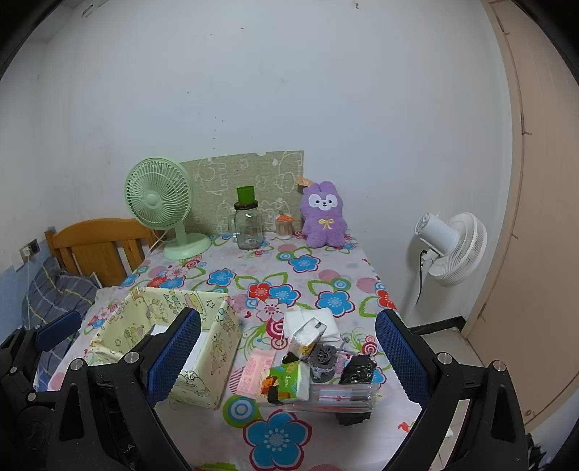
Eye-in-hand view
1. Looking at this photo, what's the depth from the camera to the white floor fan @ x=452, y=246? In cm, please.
approximately 61.5 cm
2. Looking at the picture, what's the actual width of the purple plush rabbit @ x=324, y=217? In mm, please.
approximately 123 mm
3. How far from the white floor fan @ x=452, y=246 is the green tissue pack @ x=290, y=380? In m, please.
approximately 0.701 m
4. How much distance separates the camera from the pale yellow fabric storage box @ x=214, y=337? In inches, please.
approximately 10.1 in
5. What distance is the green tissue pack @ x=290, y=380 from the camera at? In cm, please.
approximately 23.5 cm
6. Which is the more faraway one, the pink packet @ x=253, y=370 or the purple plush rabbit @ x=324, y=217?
the purple plush rabbit
